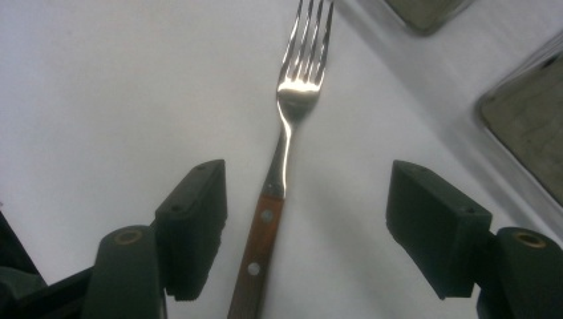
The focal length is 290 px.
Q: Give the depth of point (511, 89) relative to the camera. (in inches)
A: Its depth is about 5.1 in.
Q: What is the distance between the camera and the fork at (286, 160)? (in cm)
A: I'd estimate 15.9 cm.
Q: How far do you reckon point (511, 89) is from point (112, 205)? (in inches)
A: Somewhere around 8.3 in.
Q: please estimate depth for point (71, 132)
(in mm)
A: Its depth is about 168 mm.
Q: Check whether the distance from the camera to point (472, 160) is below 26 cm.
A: yes
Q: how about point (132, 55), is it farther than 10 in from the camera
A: no
